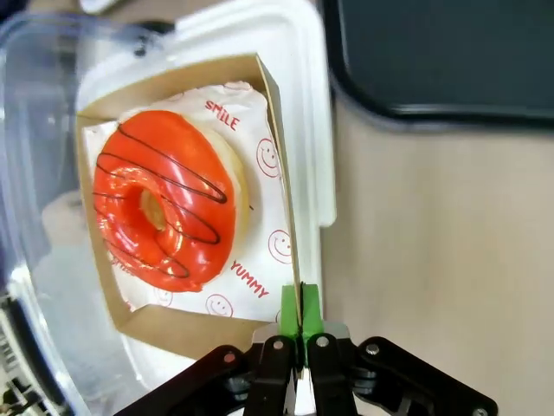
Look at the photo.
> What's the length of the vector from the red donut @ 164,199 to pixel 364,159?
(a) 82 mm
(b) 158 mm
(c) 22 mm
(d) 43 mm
b
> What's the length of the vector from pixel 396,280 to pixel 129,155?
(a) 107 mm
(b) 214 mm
b
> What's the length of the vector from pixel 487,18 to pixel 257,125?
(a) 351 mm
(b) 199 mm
b
